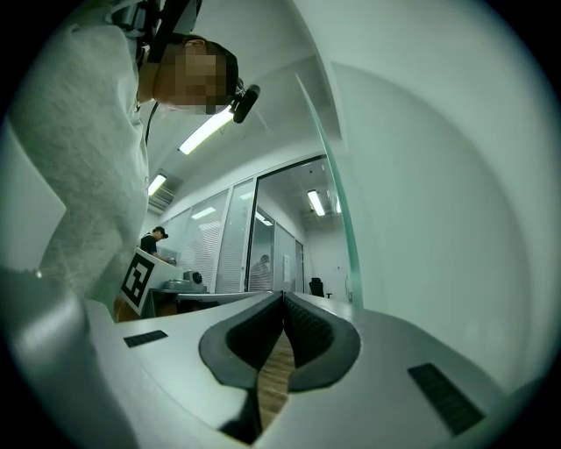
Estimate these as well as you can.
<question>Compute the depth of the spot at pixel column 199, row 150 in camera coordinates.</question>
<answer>The depth is 241.5 cm.</answer>
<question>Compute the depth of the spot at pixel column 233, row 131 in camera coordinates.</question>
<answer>The depth is 214.2 cm.</answer>
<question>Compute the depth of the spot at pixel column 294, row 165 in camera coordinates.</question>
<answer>The depth is 141.1 cm.</answer>
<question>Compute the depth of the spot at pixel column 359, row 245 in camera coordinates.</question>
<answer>The depth is 82.2 cm.</answer>
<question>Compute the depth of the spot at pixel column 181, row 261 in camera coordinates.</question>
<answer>The depth is 173.9 cm.</answer>
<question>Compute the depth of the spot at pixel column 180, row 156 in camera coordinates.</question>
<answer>The depth is 243.4 cm.</answer>
